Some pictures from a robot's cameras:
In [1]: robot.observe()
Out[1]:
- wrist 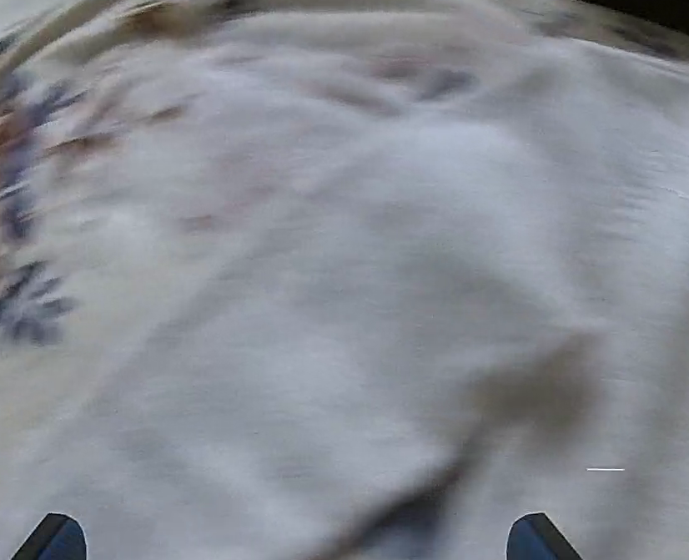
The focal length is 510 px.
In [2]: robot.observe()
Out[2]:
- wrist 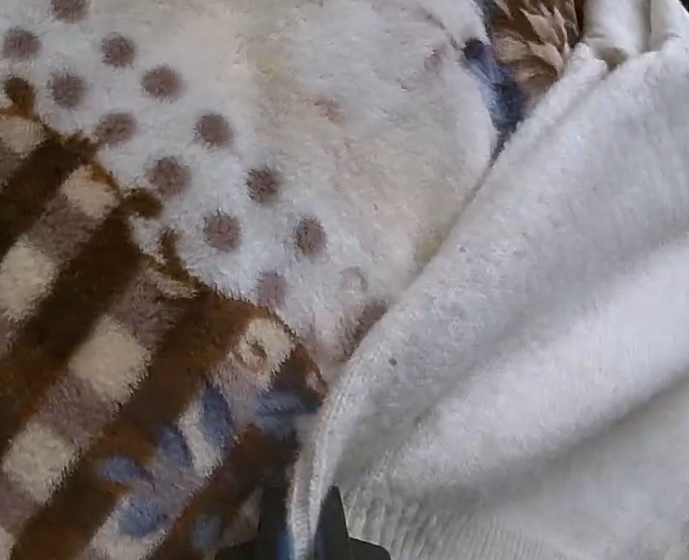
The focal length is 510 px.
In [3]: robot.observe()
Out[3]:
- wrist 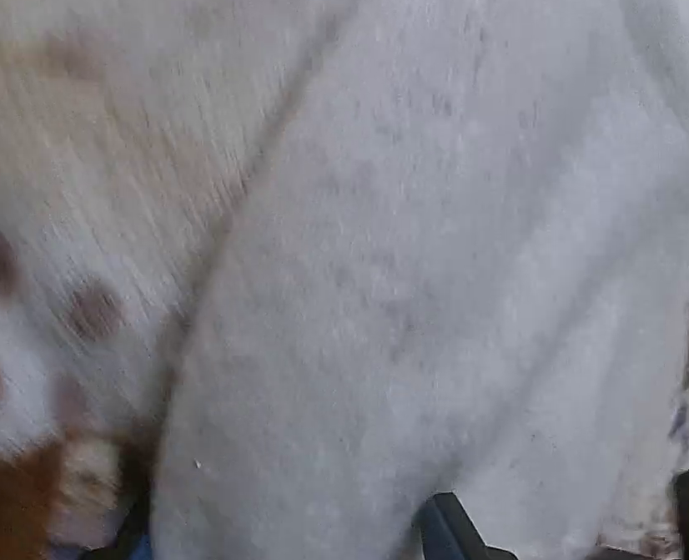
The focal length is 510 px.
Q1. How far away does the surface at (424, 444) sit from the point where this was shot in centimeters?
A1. 11.9 cm

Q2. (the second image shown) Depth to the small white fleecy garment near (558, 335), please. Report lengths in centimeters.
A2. 16.9 cm

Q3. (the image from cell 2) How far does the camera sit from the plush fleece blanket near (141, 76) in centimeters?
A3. 12.9 cm

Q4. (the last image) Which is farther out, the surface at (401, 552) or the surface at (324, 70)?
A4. the surface at (401, 552)

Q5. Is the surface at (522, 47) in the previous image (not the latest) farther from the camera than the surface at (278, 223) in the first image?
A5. nope

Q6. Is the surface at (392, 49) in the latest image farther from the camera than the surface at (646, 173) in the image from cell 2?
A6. nope

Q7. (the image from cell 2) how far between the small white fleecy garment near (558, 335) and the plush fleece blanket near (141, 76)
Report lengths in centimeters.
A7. 15.7 cm

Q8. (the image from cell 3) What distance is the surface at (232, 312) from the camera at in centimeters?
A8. 9.3 cm

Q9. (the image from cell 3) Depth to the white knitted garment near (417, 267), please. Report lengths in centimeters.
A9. 10.9 cm

